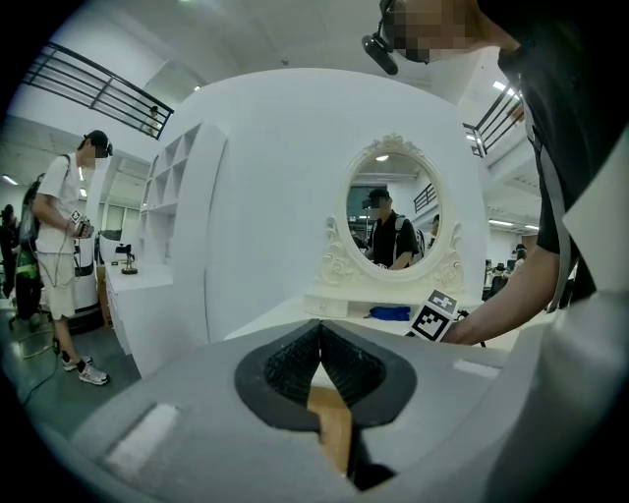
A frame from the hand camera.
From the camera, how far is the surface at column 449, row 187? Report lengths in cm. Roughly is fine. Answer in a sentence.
The distance between the lens and the surface at column 449, row 187 is 54 cm.
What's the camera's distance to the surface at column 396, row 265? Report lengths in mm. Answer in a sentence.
The range from the camera to the surface at column 396, row 265 is 626 mm.
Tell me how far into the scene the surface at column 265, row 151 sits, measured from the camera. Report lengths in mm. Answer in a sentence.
In camera coordinates, the surface at column 265, row 151 has a depth of 825 mm.
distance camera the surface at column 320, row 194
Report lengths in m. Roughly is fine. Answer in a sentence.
Seen from the camera, the surface at column 320, row 194 lies at a depth of 0.71 m.
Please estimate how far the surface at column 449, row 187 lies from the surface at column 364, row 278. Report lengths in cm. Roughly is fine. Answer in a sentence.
The surface at column 364, row 278 lies at a distance from the surface at column 449, row 187 of about 61 cm.
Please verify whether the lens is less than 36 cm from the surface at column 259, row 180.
no
